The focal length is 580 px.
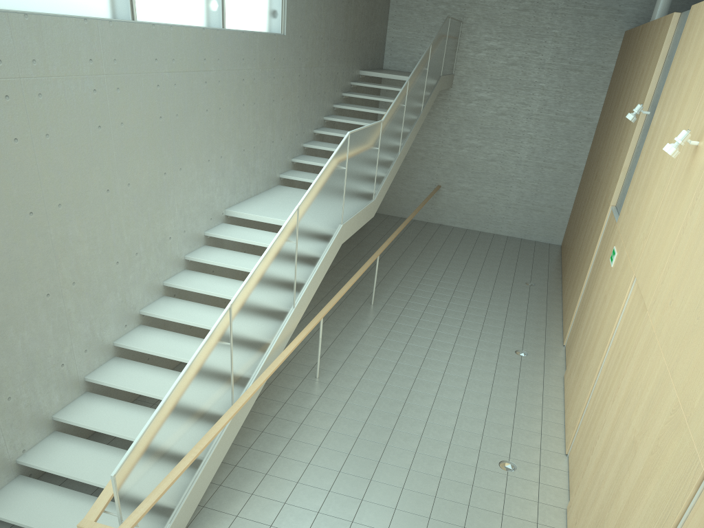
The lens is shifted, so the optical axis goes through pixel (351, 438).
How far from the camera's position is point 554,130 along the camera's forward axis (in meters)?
12.4

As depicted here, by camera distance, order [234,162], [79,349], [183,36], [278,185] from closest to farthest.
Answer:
[79,349] → [183,36] → [234,162] → [278,185]

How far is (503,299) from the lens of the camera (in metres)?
10.3

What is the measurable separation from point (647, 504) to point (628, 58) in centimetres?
954

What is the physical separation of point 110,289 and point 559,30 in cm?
1095

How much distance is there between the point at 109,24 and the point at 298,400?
3.83 m

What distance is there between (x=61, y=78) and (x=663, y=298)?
188 inches

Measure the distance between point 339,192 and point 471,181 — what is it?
25.8 feet

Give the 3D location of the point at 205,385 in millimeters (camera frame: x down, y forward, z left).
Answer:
(-422, 4605, 1152)

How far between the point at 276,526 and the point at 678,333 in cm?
337

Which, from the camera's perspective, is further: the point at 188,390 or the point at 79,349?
the point at 79,349

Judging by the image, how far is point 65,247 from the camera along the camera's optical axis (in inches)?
194

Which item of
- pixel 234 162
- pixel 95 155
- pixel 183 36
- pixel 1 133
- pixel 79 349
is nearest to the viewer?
pixel 1 133

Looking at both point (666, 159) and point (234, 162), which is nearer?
point (666, 159)

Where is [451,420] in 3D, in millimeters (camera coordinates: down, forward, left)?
(-214, 6786, -1154)

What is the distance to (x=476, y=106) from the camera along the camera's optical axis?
1260 centimetres

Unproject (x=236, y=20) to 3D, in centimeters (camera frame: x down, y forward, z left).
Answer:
(-478, 668, 132)

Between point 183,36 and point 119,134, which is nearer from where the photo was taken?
point 119,134

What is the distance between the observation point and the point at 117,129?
5.18 meters

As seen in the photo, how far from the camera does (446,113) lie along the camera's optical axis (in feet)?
42.1

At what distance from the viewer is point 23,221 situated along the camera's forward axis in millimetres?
4430

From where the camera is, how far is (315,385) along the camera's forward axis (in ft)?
23.4

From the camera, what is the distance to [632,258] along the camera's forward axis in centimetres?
549
